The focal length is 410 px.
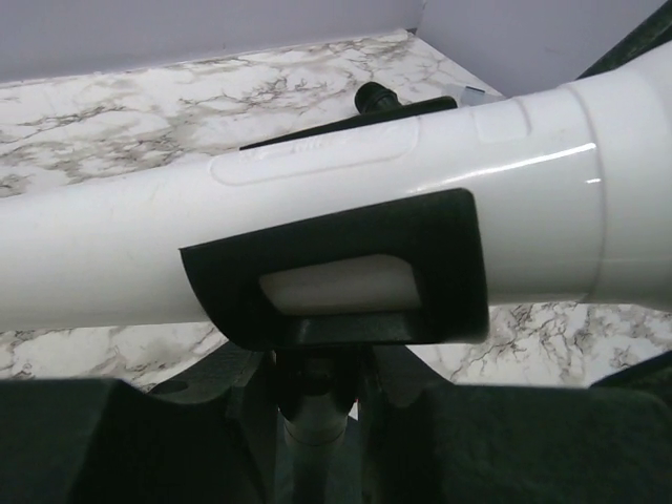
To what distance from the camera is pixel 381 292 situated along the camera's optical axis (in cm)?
7.1

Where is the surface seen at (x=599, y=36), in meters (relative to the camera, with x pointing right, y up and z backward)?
(0.354, 0.301, -0.554)

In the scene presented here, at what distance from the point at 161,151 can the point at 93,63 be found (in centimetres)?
18.8

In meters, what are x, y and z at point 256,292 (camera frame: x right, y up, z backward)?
(-0.015, -0.006, -0.072)

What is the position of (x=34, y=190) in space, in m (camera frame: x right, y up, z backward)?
(-0.269, 0.059, -0.358)

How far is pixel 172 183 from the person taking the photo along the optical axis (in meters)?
0.076

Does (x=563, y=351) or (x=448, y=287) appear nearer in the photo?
(x=448, y=287)

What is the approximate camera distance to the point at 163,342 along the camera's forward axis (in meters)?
0.292

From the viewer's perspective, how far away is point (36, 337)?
0.278 meters

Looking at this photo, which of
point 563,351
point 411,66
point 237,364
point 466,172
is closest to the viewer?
point 466,172

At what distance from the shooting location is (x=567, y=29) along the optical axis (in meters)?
0.581

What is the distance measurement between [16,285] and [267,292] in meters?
0.053

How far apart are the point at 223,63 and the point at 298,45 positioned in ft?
0.445

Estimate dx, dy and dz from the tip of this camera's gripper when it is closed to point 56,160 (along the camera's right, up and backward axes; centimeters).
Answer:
(-26.3, 11.1, -23.8)

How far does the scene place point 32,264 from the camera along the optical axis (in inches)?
3.15

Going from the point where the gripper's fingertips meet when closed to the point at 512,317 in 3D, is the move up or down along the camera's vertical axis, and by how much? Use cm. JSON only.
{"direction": "down", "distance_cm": 3.5}

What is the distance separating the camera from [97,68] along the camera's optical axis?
500mm

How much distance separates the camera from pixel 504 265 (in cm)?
6.4

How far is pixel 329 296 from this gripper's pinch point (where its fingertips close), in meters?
0.077

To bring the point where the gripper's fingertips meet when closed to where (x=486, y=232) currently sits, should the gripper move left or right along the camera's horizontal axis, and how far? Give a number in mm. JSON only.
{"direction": "right", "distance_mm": 29}

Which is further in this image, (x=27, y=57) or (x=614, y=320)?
(x=27, y=57)

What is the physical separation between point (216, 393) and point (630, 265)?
6.8 cm

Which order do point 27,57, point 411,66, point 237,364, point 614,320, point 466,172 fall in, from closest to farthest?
point 466,172, point 237,364, point 614,320, point 27,57, point 411,66

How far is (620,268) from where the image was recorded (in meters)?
0.061

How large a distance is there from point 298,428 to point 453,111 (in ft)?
0.275

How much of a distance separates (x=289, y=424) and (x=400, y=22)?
0.811 meters

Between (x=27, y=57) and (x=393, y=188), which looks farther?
(x=27, y=57)
